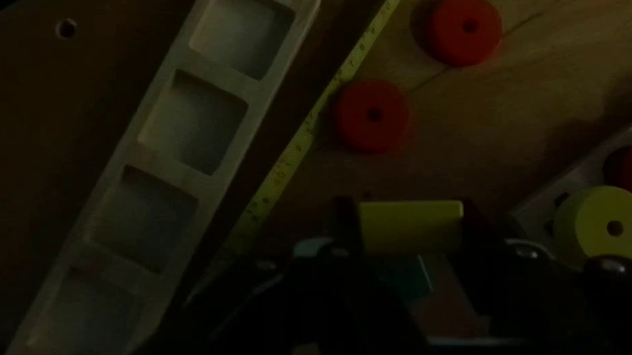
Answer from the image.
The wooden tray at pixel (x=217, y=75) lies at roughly 9.3 inches from the camera.
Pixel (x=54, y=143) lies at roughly 9.5 inches from the camera.
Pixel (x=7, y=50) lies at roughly 9.6 inches from the camera.
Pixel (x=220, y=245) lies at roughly 9.5 inches from the camera.
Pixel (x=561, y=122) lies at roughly 10.1 inches from the camera.
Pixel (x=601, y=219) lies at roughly 8.7 inches from the camera.
